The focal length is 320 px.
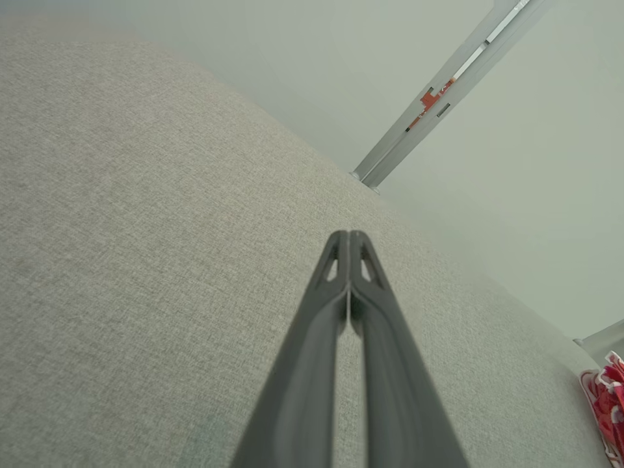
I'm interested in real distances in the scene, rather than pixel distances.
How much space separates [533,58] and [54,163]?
0.77 m

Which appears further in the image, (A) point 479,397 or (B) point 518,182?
(B) point 518,182

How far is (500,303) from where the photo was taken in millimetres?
451

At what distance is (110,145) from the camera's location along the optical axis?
23.4 cm

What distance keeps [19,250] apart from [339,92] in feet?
2.11

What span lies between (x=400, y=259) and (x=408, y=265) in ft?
0.04

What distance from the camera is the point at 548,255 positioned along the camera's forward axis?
32.79 inches

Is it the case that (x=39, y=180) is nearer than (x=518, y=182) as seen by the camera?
Yes

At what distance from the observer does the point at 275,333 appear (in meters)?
0.21

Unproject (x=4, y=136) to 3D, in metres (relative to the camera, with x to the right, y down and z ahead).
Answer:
(-0.188, -0.060, 0.197)

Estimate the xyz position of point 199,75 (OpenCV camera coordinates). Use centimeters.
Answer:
(-14.0, -19.9, 39.6)

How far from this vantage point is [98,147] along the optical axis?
22.8 centimetres

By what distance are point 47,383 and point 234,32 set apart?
0.69 meters

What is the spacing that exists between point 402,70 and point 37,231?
2.177ft

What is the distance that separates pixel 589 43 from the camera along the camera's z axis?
0.54 meters

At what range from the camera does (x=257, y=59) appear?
2.189ft

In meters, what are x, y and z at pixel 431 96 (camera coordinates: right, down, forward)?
(0.259, -0.298, 0.653)

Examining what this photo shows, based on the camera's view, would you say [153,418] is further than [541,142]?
No

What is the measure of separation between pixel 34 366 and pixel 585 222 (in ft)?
3.41

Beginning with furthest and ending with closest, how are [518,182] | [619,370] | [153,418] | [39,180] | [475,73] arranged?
[518,182]
[475,73]
[619,370]
[39,180]
[153,418]

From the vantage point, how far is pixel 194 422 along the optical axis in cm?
16.1

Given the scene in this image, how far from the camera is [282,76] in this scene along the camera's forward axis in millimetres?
679

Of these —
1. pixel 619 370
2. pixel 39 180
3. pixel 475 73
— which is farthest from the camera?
pixel 475 73
